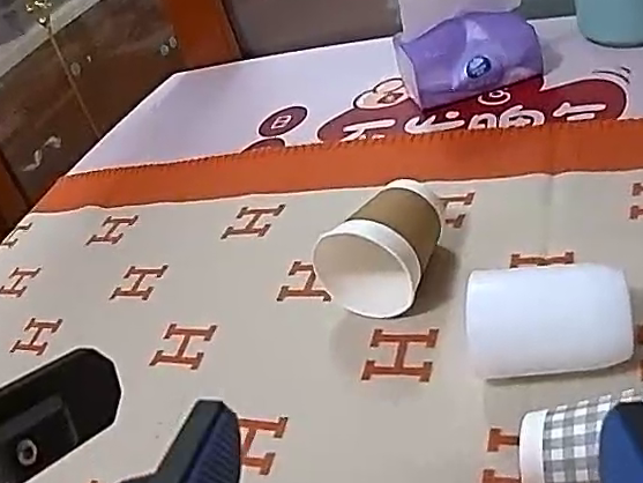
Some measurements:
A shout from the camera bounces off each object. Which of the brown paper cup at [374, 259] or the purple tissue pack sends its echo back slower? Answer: the purple tissue pack
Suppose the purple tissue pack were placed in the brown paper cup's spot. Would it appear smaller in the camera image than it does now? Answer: no
